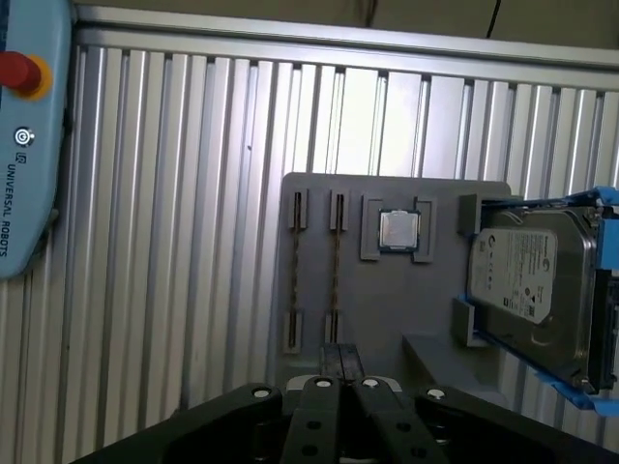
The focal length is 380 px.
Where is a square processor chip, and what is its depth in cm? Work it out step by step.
Position in the image: (398, 229)
Endpoints: (399, 210), (399, 250)
Size in pixels = 250 - 210 = 40 px
Real size ≈ 3.5 cm
Depth = focal length * real size / size in pixels = 380 * 3.5 / 40 = 33.2 cm
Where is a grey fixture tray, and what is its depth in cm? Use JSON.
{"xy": [386, 318], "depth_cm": 34.9}
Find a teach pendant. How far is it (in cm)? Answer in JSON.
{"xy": [28, 145], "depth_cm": 31.8}
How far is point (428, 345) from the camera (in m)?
0.323
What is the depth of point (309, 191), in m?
0.341
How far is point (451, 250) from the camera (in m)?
0.344
